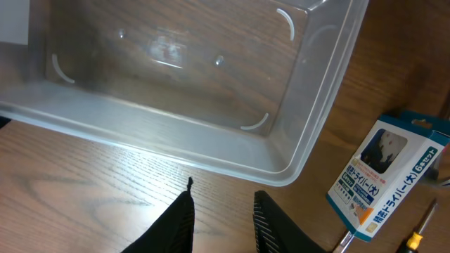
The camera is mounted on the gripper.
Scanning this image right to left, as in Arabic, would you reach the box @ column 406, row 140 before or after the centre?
before
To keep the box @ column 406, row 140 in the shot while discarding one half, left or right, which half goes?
left
